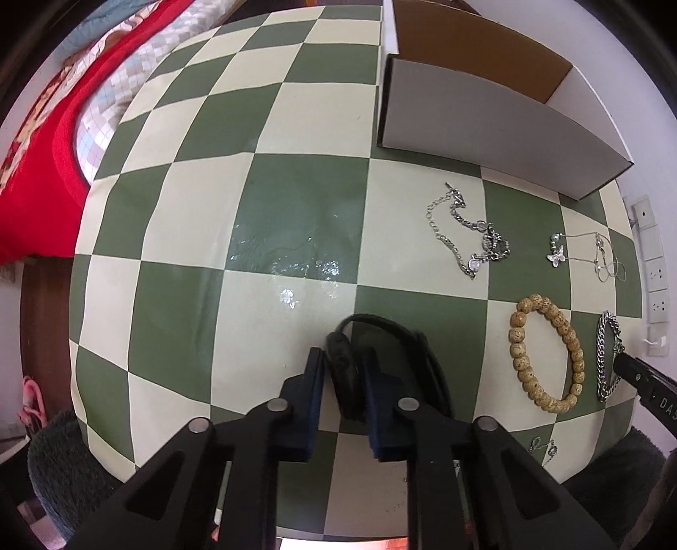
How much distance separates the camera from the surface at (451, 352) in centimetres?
12.4 centimeters
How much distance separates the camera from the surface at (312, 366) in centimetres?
10.3 centimeters
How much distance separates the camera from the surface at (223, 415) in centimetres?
12.3 centimeters
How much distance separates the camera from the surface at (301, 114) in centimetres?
15.1 centimeters
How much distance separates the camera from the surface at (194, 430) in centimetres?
6.2 centimeters
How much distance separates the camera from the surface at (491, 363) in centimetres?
12.2 centimeters
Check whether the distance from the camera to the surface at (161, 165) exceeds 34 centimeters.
No
